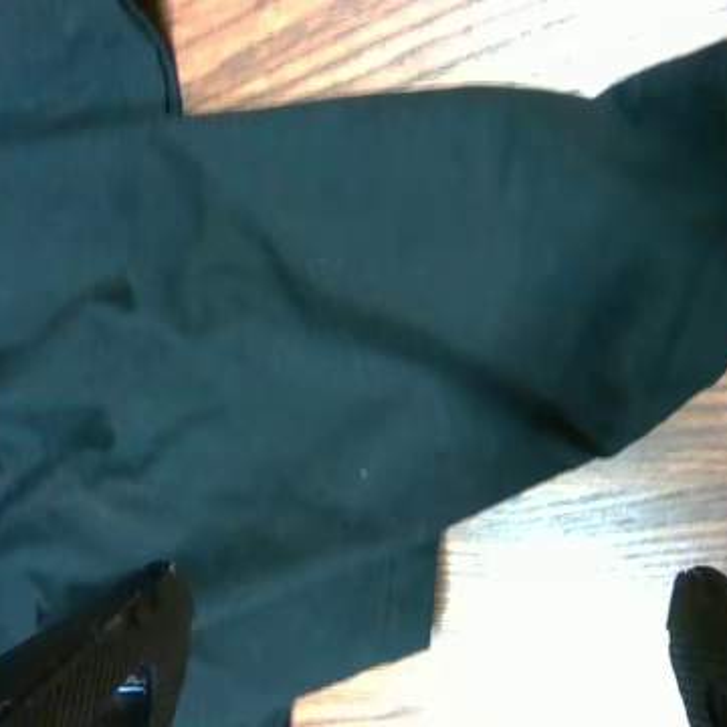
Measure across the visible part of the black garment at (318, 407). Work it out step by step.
Physical span ≈ 22.3 cm
Opposite edges: (276, 109), (355, 669)
Apparent span = √((355 − 276)² + (669 − 109)²) = 566 px
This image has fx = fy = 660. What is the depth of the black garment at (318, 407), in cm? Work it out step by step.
Depth = focal length × physical span ÷ apparent span = 660 × 22.3 ÷ 566 = 26.0 cm
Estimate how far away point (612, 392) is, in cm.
21.7
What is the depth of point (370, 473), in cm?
25.1
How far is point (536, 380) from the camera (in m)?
0.224
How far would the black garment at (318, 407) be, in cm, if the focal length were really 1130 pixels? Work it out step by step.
Depth = focal length × physical span ÷ apparent span = 1130 × 22.3 ÷ 566 = 44.5 cm
